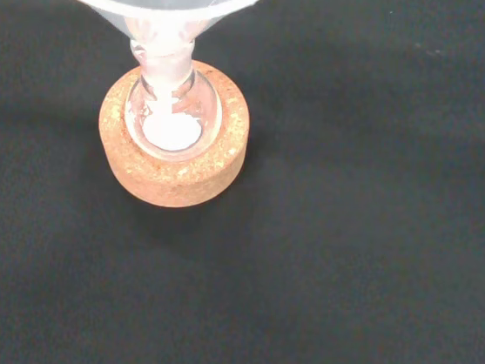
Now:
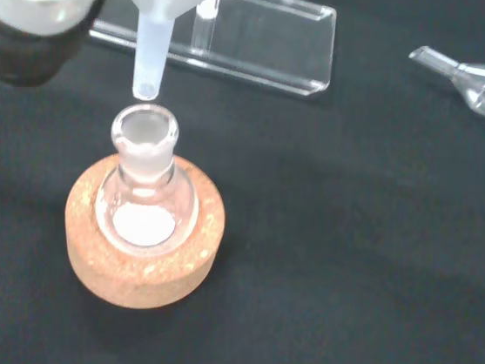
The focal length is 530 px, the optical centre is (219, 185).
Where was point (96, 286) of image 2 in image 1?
[138, 191]
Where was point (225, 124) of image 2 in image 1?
[244, 17]
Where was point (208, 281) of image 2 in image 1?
[241, 176]
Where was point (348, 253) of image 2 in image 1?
[378, 133]
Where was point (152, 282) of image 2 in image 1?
[187, 183]
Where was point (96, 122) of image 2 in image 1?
[116, 34]
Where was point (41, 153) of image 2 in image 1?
[70, 73]
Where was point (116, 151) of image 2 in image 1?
[137, 64]
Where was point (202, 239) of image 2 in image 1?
[229, 138]
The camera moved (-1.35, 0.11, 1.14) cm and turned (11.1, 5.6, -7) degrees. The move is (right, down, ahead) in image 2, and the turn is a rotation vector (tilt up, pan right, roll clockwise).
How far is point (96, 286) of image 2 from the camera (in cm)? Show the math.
Match in image 1: (138, 191)
Lens distortion: small
Corrected for the turn = (138, 191) rotated by (-11.1, -5.6, 7) degrees = (75, 283)
Disparity in x = 75 - 96 = -21 px
Pixels from centre = 75 - 219 = -144 px
Depth = (focal length × move right - pixels from centre × move ahead) / disparity = (530 × (-1.35) - (-144) × 1.14) / (-21) = (-715.5 - (-164.16)) / (-21) = -551.34 / (-21) = 26.3 cm
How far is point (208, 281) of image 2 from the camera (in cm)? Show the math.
Match in image 1: (241, 176)
Lens distortion: small
Corrected for the turn = (241, 176) rotated by (-11.1, -5.6, 7) degrees = (184, 279)
Disparity in x = 184 - 208 = -24 px
Pixels from centre = 184 - 219 = -35 px
Depth = (focal length × move right - pixels from centre × move ahead) / disparity = (530 × (-1.35) - (-35) × 1.14) / (-24) = (-715.5 - (-39.9)) / (-24) = -675.6 / (-24) = 28.2 cm
